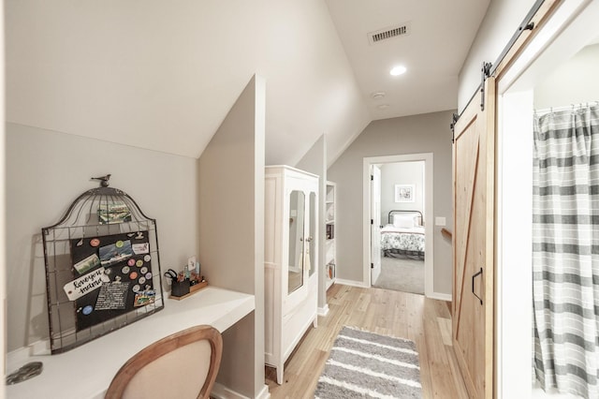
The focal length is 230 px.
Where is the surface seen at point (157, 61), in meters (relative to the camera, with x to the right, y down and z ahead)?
(-0.70, -0.68, 1.14)

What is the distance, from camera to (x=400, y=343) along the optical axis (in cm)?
225

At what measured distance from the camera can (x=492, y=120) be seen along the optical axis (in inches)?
52.1

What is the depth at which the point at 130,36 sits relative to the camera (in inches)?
39.7

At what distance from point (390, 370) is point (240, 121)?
2.26 metres

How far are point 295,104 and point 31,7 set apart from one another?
1.57 meters

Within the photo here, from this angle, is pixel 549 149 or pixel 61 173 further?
pixel 549 149

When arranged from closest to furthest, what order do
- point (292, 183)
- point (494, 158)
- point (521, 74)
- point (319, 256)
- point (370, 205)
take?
point (521, 74) → point (494, 158) → point (292, 183) → point (319, 256) → point (370, 205)

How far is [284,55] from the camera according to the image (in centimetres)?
160

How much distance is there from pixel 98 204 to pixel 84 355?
709mm

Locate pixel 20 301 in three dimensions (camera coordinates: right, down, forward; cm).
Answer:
(-118, 43, 98)

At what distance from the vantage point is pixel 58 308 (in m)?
1.08

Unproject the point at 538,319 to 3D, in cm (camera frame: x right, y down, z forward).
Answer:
(152, 77, 147)

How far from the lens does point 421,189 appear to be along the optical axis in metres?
6.50

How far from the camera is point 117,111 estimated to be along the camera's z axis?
119cm

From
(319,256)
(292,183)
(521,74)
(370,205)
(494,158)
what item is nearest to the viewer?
(521,74)

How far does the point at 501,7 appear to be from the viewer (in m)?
1.35

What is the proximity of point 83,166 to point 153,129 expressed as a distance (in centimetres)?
39

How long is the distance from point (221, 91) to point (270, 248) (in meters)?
1.15

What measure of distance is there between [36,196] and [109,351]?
2.49 feet

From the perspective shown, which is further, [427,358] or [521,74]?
[427,358]

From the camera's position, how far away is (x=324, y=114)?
99.4 inches

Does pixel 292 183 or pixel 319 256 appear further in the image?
pixel 319 256
